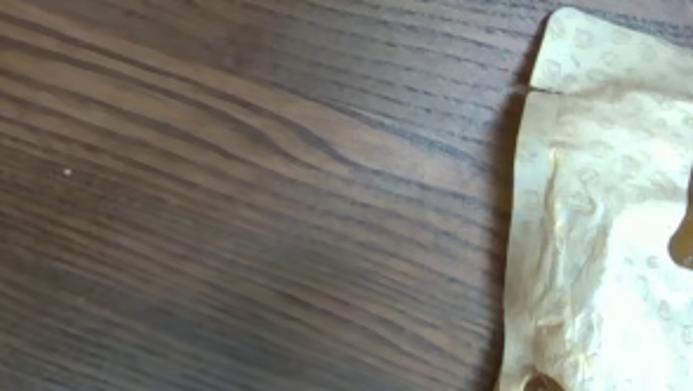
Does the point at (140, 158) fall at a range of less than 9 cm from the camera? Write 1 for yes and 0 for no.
0

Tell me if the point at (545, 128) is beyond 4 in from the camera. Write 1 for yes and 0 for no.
1

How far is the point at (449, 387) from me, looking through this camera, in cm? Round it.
About 23 cm

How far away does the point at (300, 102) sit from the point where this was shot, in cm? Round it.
About 22 cm

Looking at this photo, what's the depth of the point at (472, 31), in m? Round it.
About 0.22 m

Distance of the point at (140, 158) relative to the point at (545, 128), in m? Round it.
About 0.11 m

